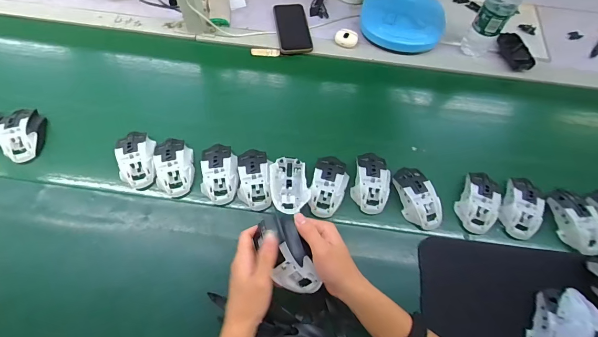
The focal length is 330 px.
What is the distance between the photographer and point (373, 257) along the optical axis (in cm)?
55.7

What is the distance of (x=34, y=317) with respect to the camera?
48.7 cm

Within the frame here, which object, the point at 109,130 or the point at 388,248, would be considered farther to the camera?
the point at 109,130

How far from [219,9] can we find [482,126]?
83.6 centimetres

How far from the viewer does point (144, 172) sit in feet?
1.91

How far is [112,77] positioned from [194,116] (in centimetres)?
18.6

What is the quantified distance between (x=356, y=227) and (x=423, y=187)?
13.9 centimetres

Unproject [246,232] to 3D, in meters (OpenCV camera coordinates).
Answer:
(-0.074, 0.089, 0.456)

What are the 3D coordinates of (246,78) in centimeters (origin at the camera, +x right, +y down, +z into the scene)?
(-17.0, -29.2, 105.6)

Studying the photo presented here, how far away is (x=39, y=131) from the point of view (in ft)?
2.02

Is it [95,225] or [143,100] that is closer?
[95,225]

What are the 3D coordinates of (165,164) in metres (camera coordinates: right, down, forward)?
(-0.236, -0.007, 0.575)

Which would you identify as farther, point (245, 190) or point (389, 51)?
point (389, 51)

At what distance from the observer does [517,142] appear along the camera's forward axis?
3.285 feet

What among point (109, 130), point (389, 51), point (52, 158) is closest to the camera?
point (52, 158)

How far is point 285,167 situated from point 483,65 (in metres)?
0.56

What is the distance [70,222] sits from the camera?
1.806 ft

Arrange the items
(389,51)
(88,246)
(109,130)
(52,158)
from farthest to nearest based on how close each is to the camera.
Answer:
1. (389,51)
2. (109,130)
3. (52,158)
4. (88,246)

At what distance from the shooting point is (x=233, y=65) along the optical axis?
40.74 inches

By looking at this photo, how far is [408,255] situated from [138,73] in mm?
667

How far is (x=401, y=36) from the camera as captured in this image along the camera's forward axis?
754mm

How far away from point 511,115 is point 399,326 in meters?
0.78

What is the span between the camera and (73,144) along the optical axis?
0.68 m
